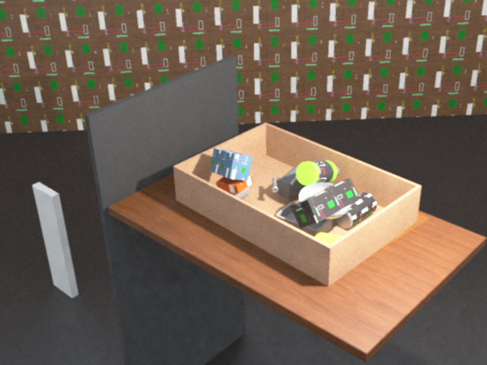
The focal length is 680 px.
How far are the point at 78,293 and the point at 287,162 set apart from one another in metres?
1.437

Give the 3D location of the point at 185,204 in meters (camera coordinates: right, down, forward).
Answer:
(-0.177, 0.068, 2.077)

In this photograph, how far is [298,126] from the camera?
15.242 feet

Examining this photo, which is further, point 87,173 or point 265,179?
point 87,173

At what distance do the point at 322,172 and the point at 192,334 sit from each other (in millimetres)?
1033

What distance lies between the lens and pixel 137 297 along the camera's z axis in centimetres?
234.7

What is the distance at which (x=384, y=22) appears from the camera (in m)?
4.375

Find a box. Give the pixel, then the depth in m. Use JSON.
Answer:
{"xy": [230, 164], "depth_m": 1.961}

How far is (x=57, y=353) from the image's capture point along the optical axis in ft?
9.417

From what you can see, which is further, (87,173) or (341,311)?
(87,173)

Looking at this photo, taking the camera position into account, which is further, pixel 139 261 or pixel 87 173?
pixel 87 173

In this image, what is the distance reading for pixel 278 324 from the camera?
9.804 feet

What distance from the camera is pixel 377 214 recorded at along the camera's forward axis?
5.876 ft

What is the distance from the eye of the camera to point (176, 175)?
6.727ft

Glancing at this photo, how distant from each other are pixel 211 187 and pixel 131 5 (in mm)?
2651

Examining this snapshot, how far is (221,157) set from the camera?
2.012 m

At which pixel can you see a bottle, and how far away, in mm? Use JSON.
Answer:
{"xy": [316, 172], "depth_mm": 1935}

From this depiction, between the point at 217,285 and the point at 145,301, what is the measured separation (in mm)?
375

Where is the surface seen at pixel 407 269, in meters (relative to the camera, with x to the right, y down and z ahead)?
(0.427, 0.227, 1.783)
